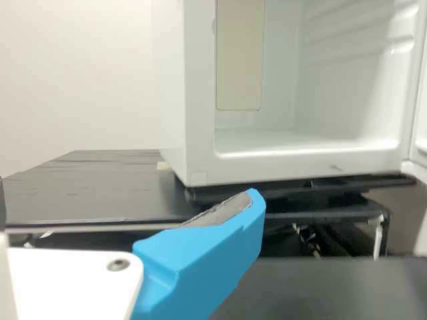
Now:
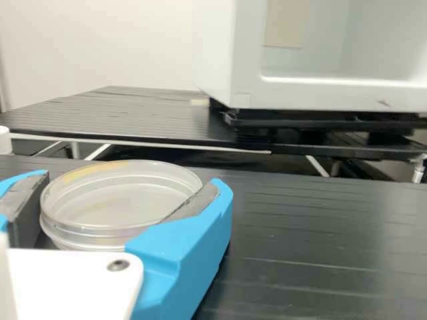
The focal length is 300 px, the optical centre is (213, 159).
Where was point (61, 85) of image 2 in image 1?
[26, 152]
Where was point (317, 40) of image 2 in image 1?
[273, 101]
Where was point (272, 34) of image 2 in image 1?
[230, 99]
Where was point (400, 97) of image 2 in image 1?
[350, 162]
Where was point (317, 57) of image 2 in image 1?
[275, 117]
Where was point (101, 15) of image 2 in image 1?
[66, 83]
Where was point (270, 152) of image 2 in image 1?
hidden
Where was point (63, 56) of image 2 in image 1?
[27, 124]
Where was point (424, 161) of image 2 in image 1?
[382, 221]
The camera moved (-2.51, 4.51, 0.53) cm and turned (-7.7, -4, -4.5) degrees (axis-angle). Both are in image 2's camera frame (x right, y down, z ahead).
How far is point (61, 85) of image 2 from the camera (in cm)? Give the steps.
Match in image 1: (26, 152)
Lens distortion: small
With the camera's turn undone = (26, 152) rotated by (7.7, 4, 4.5) degrees = (54, 99)
Shift in y = 99 - 85 = 14 px
Pixels from centre = 99 - 159 = -60 px
Depth = (focal length · move down - pixels from centre · move ahead) / shift = (300 · 4.51 - (-60) · 0.53) / 14 = (1353 - (-31.8)) / 14 = 1384.8 / 14 = 98.9 cm
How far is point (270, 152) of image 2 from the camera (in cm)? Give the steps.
Match in image 1: hidden, so can't triangulate
Depth by eye ≈ 39.5 cm
